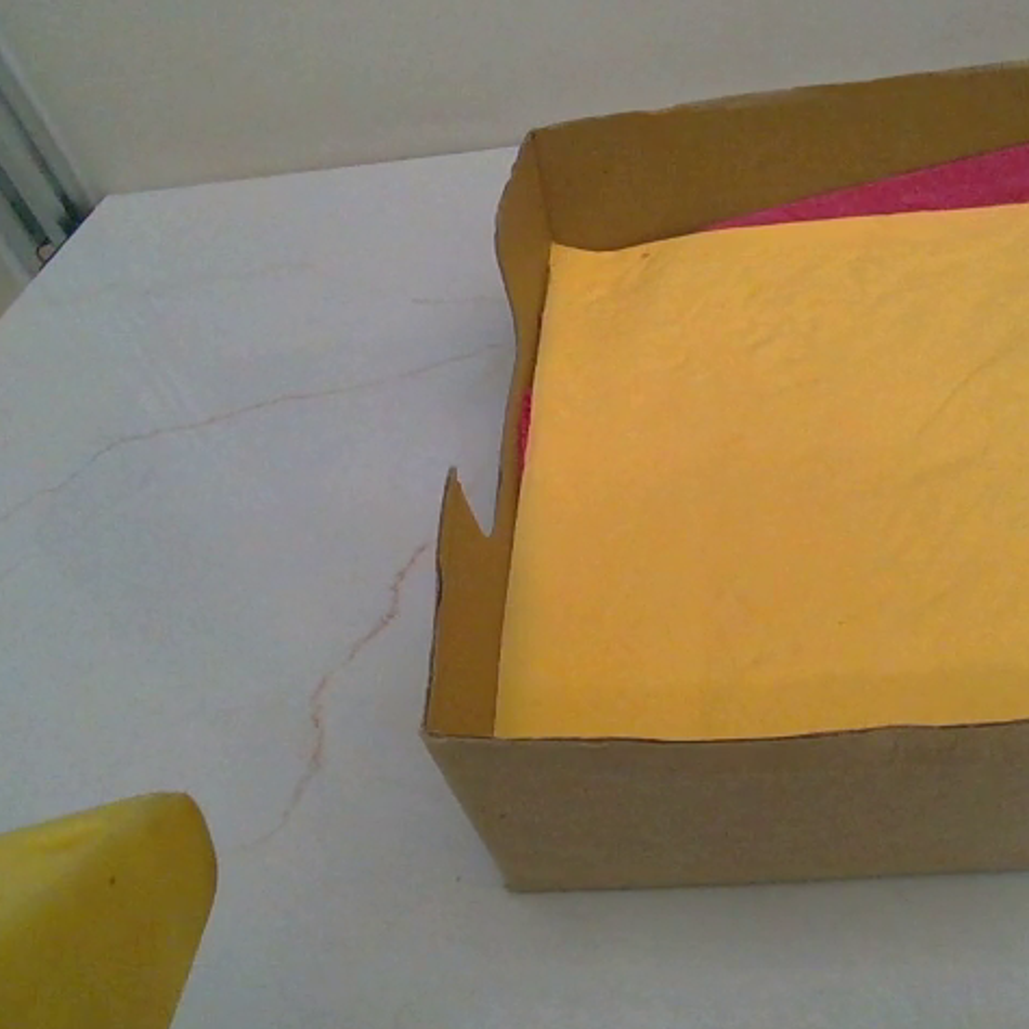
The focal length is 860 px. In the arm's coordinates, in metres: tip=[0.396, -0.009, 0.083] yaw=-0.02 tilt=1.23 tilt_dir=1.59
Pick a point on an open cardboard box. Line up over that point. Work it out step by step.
Open cardboard box: pixel (791, 813)
Going straight down, the gripper lands at: (673, 1014)
Gap right in the picture ≈ 0.021 m
Gap up in the picture ≈ 0.017 m
Picture right, in the arm's axes = (cos(yaw), sin(yaw)) = (cos(-0.02), sin(-0.02)) = (1.000, -0.020)
Picture up, in the arm's axes = (-sin(yaw), cos(yaw)) = (0.020, 1.000)
Move = gap right × picture right + gap up × picture up = 0.021 × (1.000, -0.020) + 0.017 × (0.020, 1.000) = (0.021, 0.017) m
Goal = tip + move = (0.396, -0.009) + (0.021, 0.017) = (0.417, 0.008) m
Length of the move = √(0.021² + 0.017²) = 0.027 m
Already lined up (within 0.02 m)? 0.027 ≥ 0.02, so no
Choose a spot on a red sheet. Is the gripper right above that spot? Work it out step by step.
Red sheet: pixel (965, 178)
Going straight down, the gripper lands at: (673, 1014)
Gap right in the picture ≈ 0.103 m
Gap up in the picture ≈ 0.223 m
Picture right, in the arm's axes = (cos(yaw), sin(yaw)) = (cos(-0.02), sin(-0.02)) = (1.000, -0.020)
Picture up, in the arm's axes = (-sin(yaw), cos(yaw)) = (0.020, 1.000)
Move = gap right × picture right + gap up × picture up = 0.103 × (1.000, -0.020) + 0.223 × (0.020, 1.000) = (0.107, 0.221) m
Goal = tip + move = (0.396, -0.009) + (0.107, 0.221) = (0.503, 0.212) m
Length of the move = √(0.107² + 0.221²) = 0.246 m
Lined up (within 0.02 m)? 0.246 ≥ 0.02, so no
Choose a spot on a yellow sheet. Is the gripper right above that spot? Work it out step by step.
Yellow sheet: pixel (878, 477)
Going straight down, the gripper lands at: (673, 1014)
Gap right in the picture ≈ 0.054 m
Gap up in the picture ≈ 0.108 m
Picture right, in the arm's axes = (cos(yaw), sin(yaw)) = (cos(-0.02), sin(-0.02)) = (1.000, -0.020)
Picture up, in the arm's axes = (-sin(yaw), cos(yaw)) = (0.020, 1.000)
Move = gap right × picture right + gap up × picture up = 0.054 × (1.000, -0.020) + 0.108 × (0.020, 1.000) = (0.056, 0.107) m
Goal = tip + move = (0.396, -0.009) + (0.056, 0.107) = (0.452, 0.098) m
Length of the move = √(0.056² + 0.107²) = 0.121 m
Lined up (within 0.02 m)? 0.121 ≥ 0.02, so no
